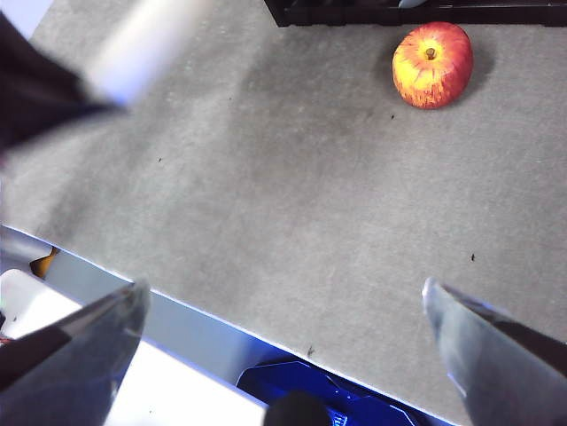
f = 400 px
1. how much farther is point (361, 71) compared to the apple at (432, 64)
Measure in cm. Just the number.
10.4
